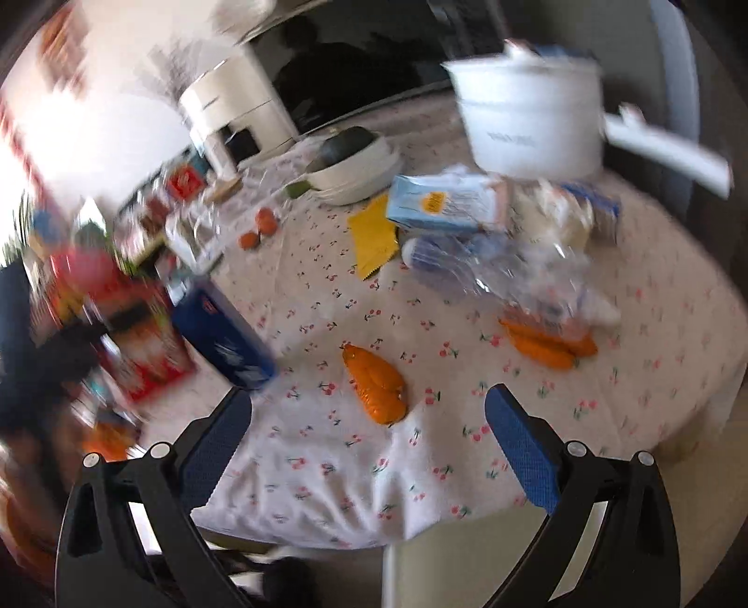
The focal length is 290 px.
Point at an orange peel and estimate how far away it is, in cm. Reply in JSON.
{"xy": [377, 386], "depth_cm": 20.7}
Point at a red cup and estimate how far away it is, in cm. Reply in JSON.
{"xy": [140, 351], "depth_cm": 15.3}
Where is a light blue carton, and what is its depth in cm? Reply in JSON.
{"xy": [444, 206], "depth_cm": 23.8}
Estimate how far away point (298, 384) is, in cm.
26.4
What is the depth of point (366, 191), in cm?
43.1
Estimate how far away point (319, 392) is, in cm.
25.0
